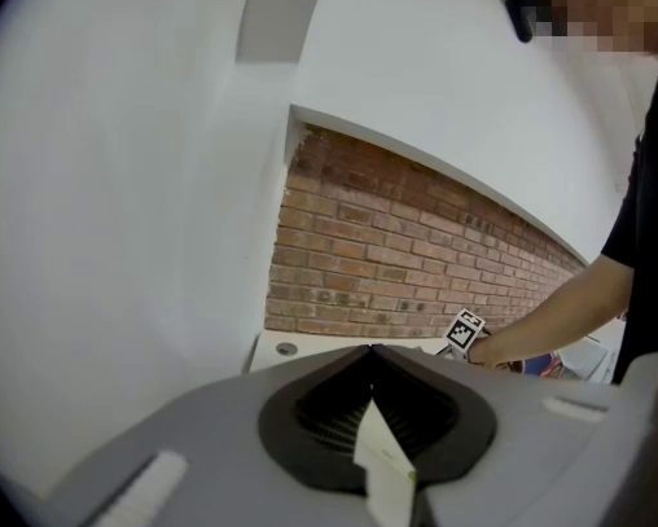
Input: What's the distance to the point at column 453, row 279 from the camera position in cm?
Output: roughly 73.2 cm
Input: How far off is the point at column 240, row 179 from whoever took this picture in cm?
Output: roughly 34.4 cm
Input: the point at column 277, row 372 or the point at column 390, row 307 nearer to camera
Output: the point at column 277, row 372
